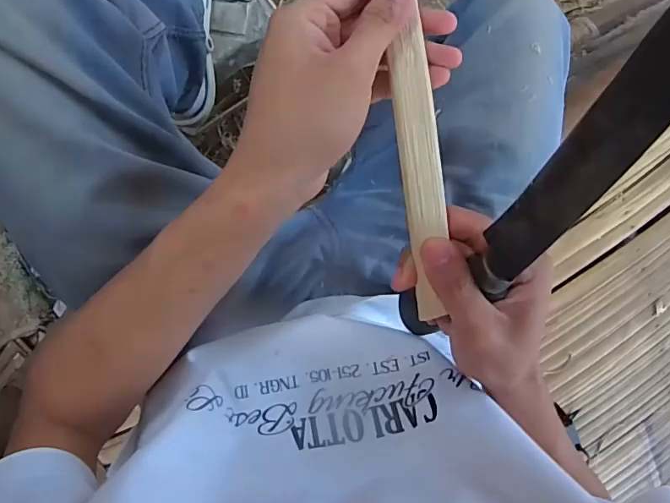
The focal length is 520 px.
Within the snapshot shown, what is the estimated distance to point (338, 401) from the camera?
1.085 feet

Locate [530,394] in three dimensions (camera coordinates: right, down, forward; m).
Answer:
(0.120, 0.093, 0.302)

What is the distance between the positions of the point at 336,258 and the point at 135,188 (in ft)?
0.538

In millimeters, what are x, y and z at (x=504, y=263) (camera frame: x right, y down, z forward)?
(85, 8, 255)

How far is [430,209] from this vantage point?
0.266m

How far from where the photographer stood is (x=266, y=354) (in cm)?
34.3

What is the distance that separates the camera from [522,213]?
0.238 metres

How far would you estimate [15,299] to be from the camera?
3.545ft

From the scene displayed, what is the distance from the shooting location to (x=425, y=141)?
0.258 meters

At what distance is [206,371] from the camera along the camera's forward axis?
12.33 inches

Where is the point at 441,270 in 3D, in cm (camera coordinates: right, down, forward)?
(5.4, 1.1, 26.3)

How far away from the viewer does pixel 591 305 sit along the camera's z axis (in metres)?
0.571

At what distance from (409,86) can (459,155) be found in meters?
0.175

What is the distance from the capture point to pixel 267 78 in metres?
0.227
